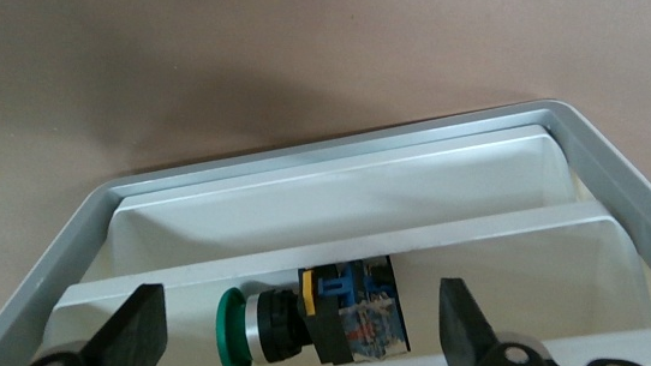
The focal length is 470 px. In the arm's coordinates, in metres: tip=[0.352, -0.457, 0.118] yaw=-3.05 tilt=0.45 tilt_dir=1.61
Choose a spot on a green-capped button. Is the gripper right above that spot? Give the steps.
Green-capped button: at (308, 322)
Where the gripper would land: (321, 117)
Offset right in the image ≈ 0.000 m
Offset up in the image ≈ -0.024 m
Image right, in the arm's axes = (cos(yaw), sin(yaw)) = (cos(-3.05), sin(-3.05)) = (-0.996, -0.091)
Image up, in the arm's axes = (-sin(yaw), cos(yaw)) = (0.091, -0.996)
Move = offset right × image right + offset up × image up = 0.000 × (-0.996, -0.091) + (-0.024) × (0.091, -0.996) = (-0.002, 0.024) m
Target = tip + move = (0.352, -0.457) + (-0.002, 0.024) = (0.350, -0.433) m
Length of the move = √((-0.002)² + 0.024²) = 0.024 m
Lined up (within 0.02 m)? 0.024 ≥ 0.02, so no
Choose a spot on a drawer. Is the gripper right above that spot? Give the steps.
Drawer: at (344, 171)
Where the gripper would land: (321, 117)
Offset right in the image ≈ 0.013 m
Offset up in the image ≈ -0.020 m
Image right, in the arm's axes = (cos(yaw), sin(yaw)) = (cos(-3.05), sin(-3.05)) = (-0.996, -0.091)
Image up, in the arm's axes = (-sin(yaw), cos(yaw)) = (0.091, -0.996)
Move = offset right × image right + offset up × image up = 0.013 × (-0.996, -0.091) + (-0.020) × (0.091, -0.996) = (-0.015, 0.019) m
Target = tip + move = (0.352, -0.457) + (-0.015, 0.019) = (0.337, -0.438) m
Length of the move = √((-0.015)² + 0.019²) = 0.024 m
Lined up (within 0.02 m)? 0.024 ≥ 0.02, so no
